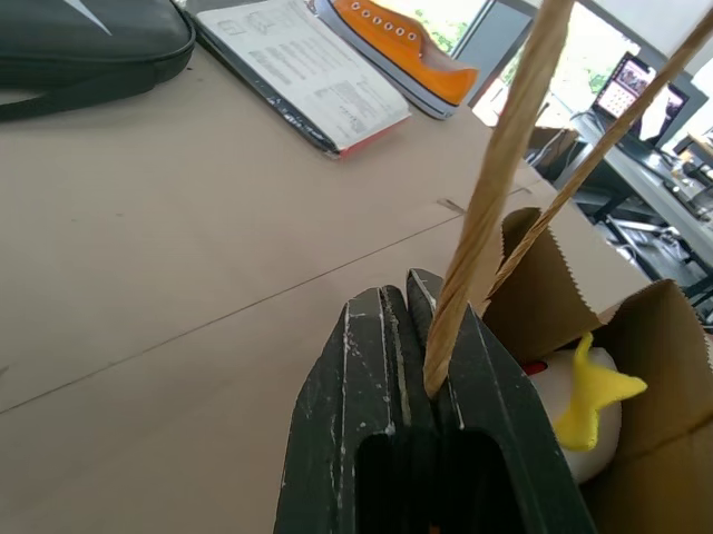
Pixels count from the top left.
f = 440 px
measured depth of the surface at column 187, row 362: 22.4 cm
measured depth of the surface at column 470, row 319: 7.2 cm
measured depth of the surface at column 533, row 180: 65.1 cm
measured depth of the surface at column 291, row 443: 5.8 cm
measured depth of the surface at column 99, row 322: 21.6 cm
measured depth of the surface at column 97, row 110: 31.6 cm
